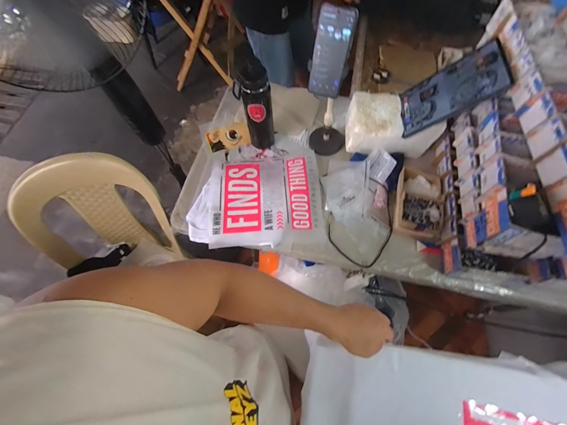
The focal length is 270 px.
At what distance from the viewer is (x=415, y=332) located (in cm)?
134.9

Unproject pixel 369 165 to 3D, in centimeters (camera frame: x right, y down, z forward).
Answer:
(25.7, -13.9, 79.4)

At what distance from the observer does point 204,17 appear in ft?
5.327

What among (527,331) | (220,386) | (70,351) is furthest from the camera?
(527,331)

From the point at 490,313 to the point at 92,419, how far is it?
145.8cm

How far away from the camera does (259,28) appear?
1.367m

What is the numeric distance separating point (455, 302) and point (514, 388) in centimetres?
98.4

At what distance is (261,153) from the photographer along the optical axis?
2.894ft

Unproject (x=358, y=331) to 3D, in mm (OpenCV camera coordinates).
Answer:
(122, 193, 428)

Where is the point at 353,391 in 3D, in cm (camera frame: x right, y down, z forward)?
(12.5, 32.0, 47.1)

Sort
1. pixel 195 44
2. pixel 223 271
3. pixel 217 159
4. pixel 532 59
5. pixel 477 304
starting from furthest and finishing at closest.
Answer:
pixel 195 44
pixel 477 304
pixel 217 159
pixel 532 59
pixel 223 271

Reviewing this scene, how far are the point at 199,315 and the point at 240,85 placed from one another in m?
0.560

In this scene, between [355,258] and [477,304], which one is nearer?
[355,258]

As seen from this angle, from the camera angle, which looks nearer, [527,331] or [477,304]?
[527,331]

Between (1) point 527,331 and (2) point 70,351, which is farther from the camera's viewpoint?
(1) point 527,331

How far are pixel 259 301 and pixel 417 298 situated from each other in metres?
1.270

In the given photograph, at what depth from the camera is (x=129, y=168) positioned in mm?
911

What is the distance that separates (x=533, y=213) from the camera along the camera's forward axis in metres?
0.452

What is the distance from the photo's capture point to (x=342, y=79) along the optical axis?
2.006 ft

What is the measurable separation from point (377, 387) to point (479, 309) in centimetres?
117.5

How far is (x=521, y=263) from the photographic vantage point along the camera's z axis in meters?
0.612

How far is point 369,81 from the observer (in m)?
1.054

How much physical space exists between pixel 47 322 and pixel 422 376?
0.542 m
